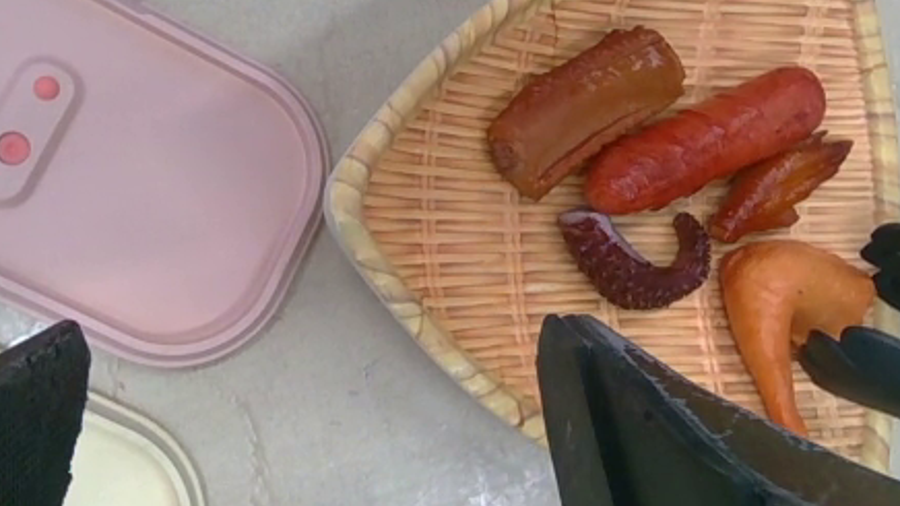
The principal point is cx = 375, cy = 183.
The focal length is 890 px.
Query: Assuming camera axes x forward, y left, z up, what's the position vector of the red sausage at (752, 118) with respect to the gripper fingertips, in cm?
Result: [15.2, -13.6, 4.6]
